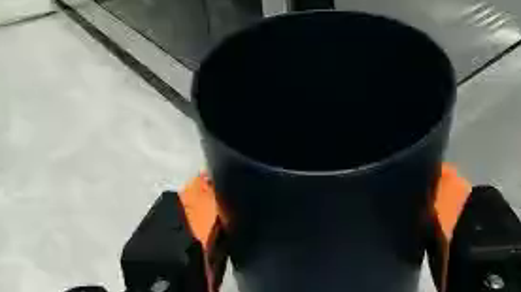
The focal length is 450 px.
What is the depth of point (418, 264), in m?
0.146
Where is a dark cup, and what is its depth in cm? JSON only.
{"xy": [325, 108], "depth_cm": 17.1}
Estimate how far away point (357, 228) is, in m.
0.114
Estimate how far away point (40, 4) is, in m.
0.590
